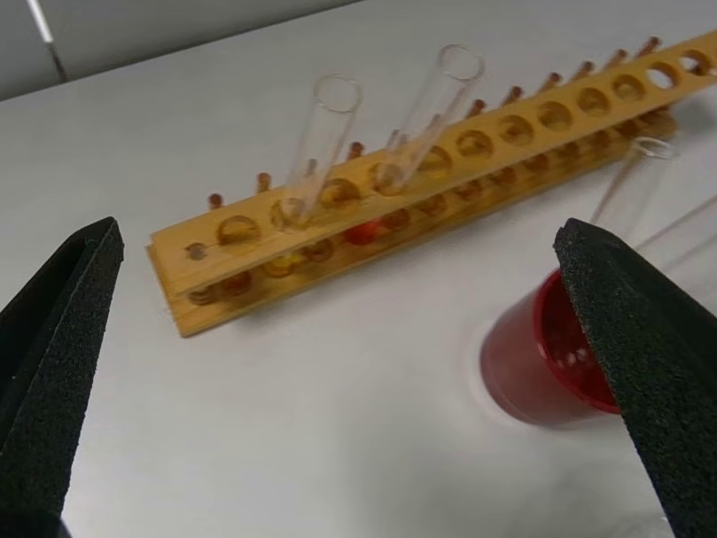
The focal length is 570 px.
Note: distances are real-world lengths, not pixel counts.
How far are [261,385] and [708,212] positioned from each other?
0.249 meters

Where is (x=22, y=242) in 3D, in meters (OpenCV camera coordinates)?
(-0.221, -0.017, 0.351)

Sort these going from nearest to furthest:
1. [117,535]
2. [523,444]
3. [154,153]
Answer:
[117,535], [523,444], [154,153]

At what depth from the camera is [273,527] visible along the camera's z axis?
32.0 centimetres

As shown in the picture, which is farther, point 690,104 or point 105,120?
point 690,104

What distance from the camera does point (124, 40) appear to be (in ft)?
1.321

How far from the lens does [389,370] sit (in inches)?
14.46

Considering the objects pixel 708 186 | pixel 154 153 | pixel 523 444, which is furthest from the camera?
pixel 708 186

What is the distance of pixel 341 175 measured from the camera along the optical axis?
0.311 m

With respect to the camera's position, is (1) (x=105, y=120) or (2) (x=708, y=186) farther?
(2) (x=708, y=186)

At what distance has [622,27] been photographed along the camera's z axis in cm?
52.3

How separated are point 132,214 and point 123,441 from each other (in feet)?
0.485

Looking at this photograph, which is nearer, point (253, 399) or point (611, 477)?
point (253, 399)

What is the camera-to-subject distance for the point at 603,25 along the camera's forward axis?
520 millimetres

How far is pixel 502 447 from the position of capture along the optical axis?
14.29 inches

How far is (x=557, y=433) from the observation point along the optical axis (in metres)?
0.373

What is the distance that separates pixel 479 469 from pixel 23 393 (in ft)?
1.054

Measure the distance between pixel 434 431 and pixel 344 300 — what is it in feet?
0.323

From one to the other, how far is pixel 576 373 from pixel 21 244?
356 millimetres

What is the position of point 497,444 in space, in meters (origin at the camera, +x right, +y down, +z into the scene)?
(0.083, 0.107, 0.363)

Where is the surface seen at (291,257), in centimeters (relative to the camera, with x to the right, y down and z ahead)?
(-4.4, -0.7, 36.7)

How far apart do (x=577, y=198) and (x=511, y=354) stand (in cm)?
17.3

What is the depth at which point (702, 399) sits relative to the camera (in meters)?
0.086
